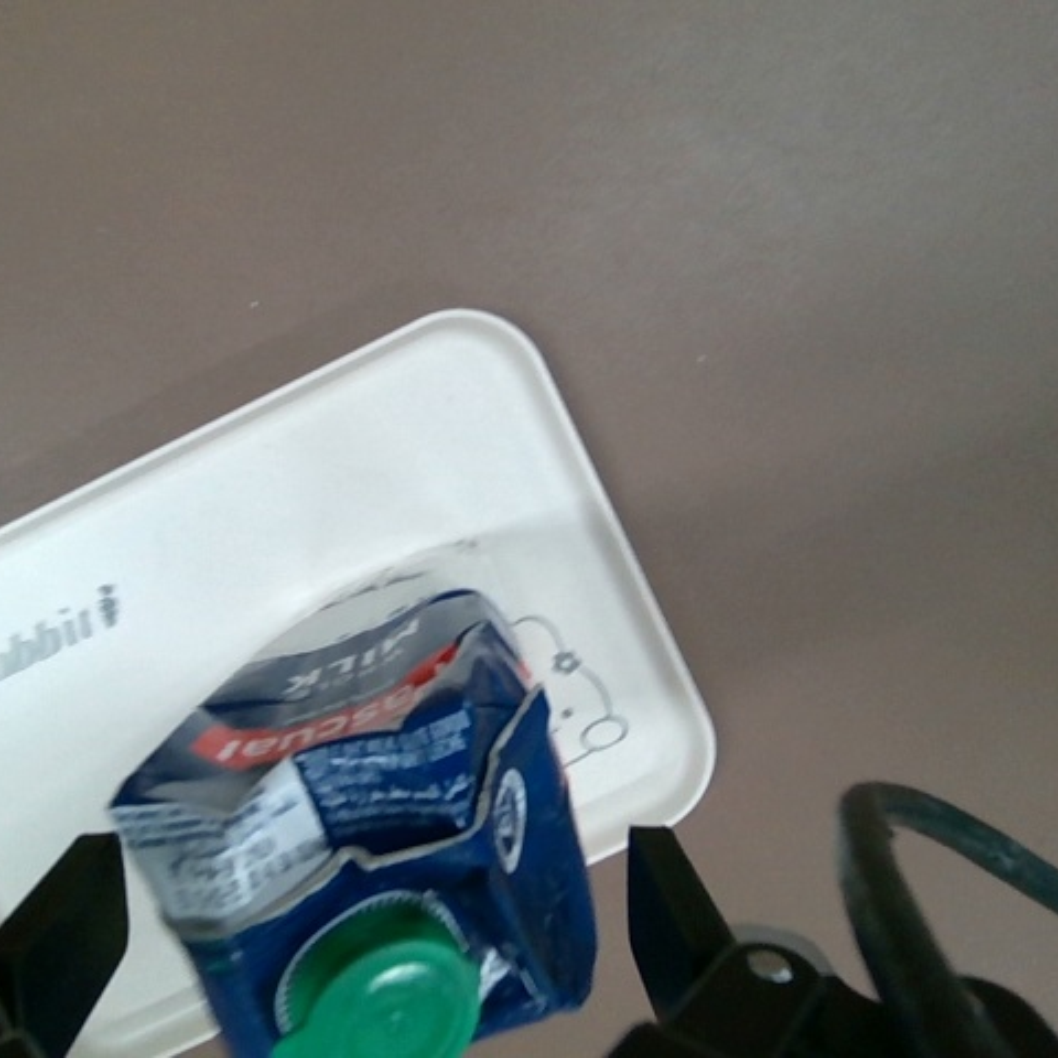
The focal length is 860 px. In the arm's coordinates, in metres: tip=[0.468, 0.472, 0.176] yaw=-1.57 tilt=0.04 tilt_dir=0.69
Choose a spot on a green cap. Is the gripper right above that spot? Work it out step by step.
Green cap: pixel (391, 992)
Spot straight below the gripper: (376, 842)
Error right in the image ≈ 0.005 m
Error up in the image ≈ -0.012 m
Image right, in the arm's axes = (cos(yaw), sin(yaw)) = (cos(-1.57), sin(-1.57)) = (0.001, -1.000)
Image up, in the arm's axes = (-sin(yaw), cos(yaw)) = (1.000, 0.001)
Move = error right × image right + error up × image up = 0.005 × (0.001, -1.000) + (-0.012) × (1.000, 0.001) = (-0.012, -0.005) m
New position = tip + move = (0.468, 0.472) + (-0.012, -0.005) = (0.456, 0.467) m
Length of the move = √((-0.012)² + (-0.005)²) = 0.013 m
Lined up (within 0.02 m)? 0.013 < 0.02, so yes
